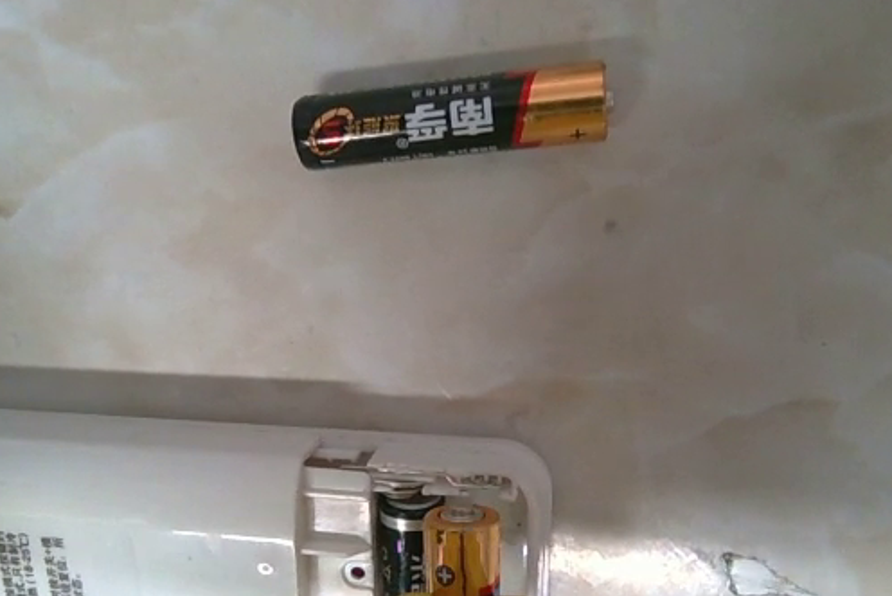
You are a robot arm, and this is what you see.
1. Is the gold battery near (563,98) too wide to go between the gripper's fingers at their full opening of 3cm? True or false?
False
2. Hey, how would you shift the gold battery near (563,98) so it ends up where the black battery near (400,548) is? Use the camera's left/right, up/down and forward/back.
2.2cm to the left, 6.1cm down and 1.2cm forward
